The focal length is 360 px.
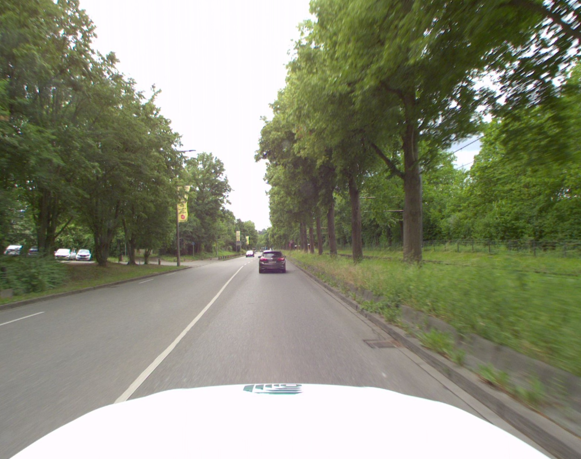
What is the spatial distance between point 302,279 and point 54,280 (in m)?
11.1

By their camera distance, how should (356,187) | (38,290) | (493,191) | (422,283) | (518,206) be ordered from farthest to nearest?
(493,191), (518,206), (356,187), (38,290), (422,283)

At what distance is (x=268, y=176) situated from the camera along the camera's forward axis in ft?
94.7

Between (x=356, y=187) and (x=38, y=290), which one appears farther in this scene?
(x=356, y=187)

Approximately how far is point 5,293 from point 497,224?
110 ft

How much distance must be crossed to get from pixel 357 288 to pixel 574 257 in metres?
19.3

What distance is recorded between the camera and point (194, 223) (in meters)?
57.4

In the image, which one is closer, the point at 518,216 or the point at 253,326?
the point at 253,326

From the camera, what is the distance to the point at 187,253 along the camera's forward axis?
56.2m

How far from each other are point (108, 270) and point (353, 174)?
17.6m

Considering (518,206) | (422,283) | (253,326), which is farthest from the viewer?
(518,206)

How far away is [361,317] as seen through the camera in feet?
26.0

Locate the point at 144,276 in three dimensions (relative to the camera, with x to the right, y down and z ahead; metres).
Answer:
(-9.10, 2.89, 21.53)

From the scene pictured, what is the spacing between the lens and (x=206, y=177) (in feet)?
199

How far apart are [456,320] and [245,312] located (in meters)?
4.94

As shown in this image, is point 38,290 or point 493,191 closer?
point 38,290

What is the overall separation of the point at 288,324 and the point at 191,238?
173ft

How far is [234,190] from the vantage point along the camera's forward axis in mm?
62234

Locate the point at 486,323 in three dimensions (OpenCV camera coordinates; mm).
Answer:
(2320, 1114, 4413)

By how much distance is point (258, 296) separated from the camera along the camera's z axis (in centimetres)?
1164

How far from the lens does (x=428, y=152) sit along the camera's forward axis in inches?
395

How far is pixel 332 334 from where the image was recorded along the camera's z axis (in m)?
6.43

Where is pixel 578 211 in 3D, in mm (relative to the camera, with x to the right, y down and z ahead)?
(17989, -1083, 23931)
